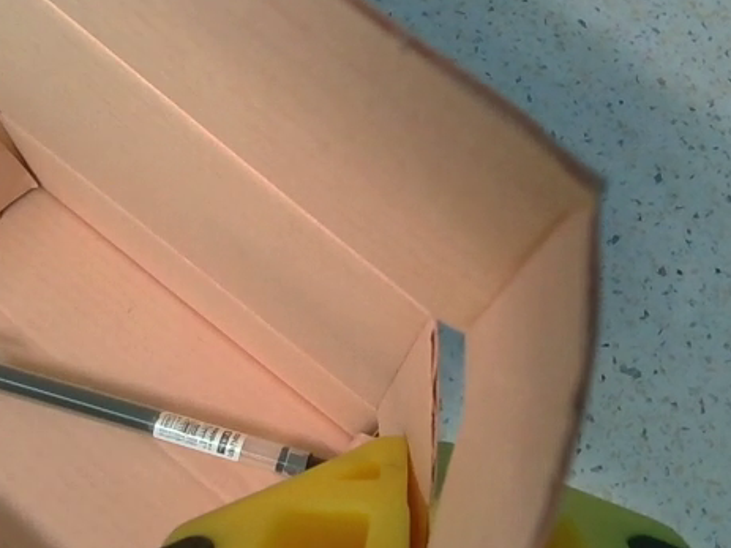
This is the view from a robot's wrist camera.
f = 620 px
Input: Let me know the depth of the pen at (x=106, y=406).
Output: 19.6 centimeters from the camera.
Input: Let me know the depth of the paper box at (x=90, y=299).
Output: 20.8 centimeters from the camera.
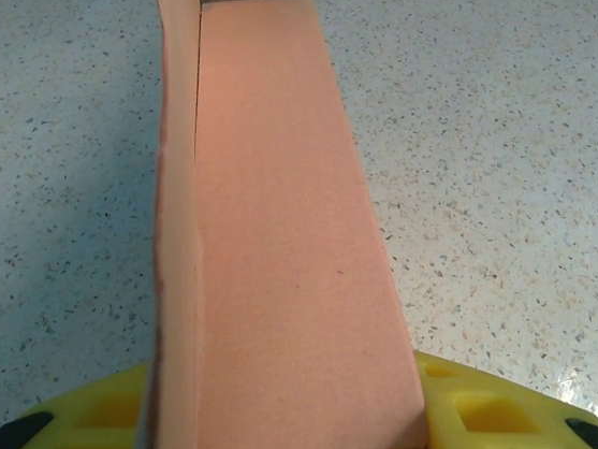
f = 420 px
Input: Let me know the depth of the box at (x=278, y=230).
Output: 8.5 centimeters from the camera.
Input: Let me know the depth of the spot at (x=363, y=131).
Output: 25.5 centimeters from the camera.
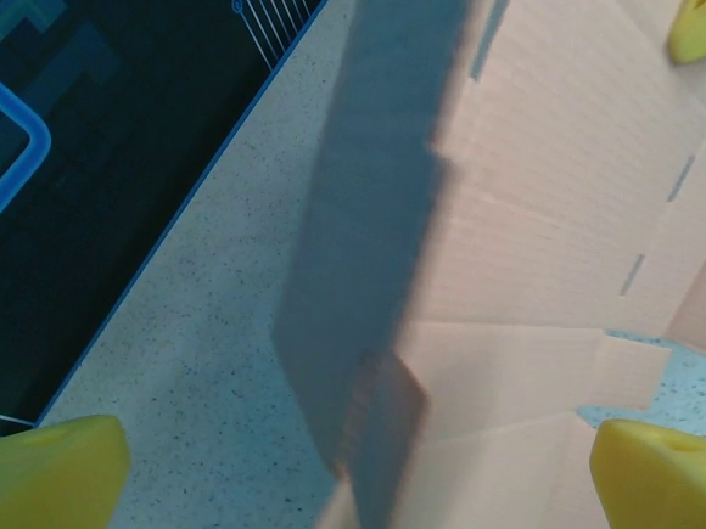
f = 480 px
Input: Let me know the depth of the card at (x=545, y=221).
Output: 14.5 centimeters from the camera.
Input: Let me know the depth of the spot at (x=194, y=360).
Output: 44.2 centimeters from the camera.
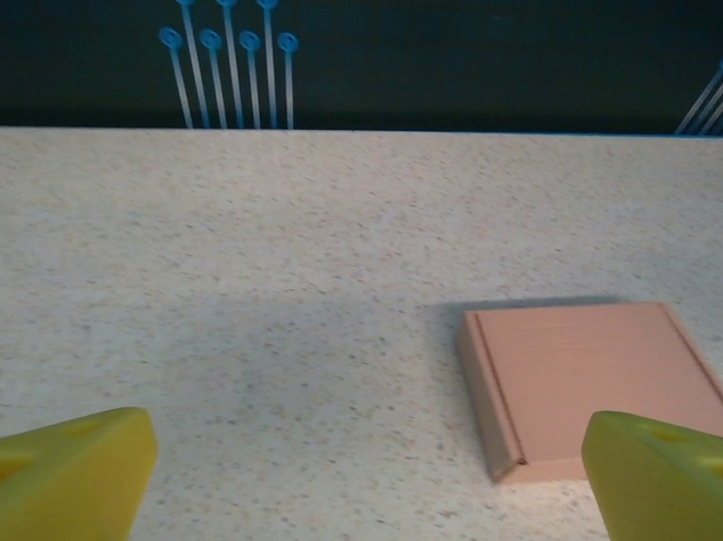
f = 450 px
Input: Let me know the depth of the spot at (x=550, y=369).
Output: 27.7 centimeters from the camera.
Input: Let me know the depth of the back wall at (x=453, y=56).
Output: 47.1 centimeters from the camera.
